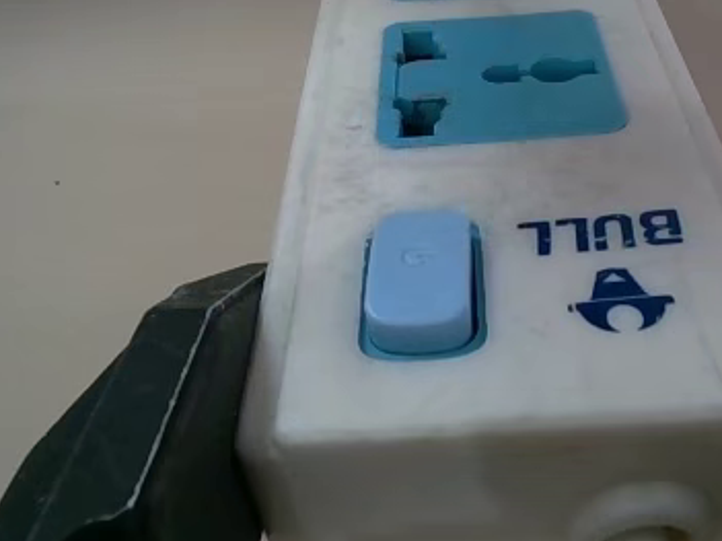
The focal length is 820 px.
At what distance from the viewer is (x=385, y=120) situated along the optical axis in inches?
4.01

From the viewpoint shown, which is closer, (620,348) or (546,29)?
(620,348)

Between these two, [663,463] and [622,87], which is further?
[622,87]

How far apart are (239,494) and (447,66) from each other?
61 millimetres

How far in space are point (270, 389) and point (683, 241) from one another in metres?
0.043

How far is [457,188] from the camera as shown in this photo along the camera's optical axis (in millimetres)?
89

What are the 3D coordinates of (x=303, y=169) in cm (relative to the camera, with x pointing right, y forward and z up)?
(-0.7, 9.8, 1.2)

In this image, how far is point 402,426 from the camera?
7.1 cm

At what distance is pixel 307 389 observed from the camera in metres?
0.074

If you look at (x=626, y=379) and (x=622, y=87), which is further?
(x=622, y=87)

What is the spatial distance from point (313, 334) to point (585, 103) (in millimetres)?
46

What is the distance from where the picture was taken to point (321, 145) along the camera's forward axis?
101 millimetres

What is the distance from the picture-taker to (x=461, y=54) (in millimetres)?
109

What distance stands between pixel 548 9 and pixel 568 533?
0.074m

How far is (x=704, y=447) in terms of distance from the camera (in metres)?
0.068

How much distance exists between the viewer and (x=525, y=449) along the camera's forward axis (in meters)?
0.070

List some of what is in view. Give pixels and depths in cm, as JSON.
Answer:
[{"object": "light blue switch", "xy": [422, 282], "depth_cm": 7.7}]

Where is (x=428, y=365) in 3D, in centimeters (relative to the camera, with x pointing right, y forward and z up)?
(0.6, 7.4, -0.9)
